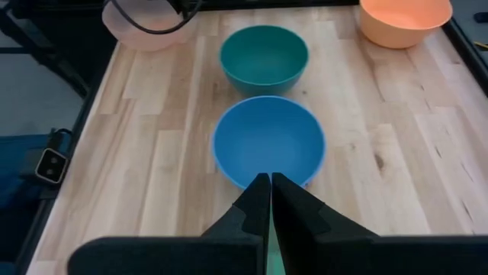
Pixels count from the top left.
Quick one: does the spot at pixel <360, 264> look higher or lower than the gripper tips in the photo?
Lower
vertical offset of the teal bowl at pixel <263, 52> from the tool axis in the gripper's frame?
46 mm up
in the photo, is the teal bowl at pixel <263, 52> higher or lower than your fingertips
Higher
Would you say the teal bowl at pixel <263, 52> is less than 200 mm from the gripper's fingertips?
Nope
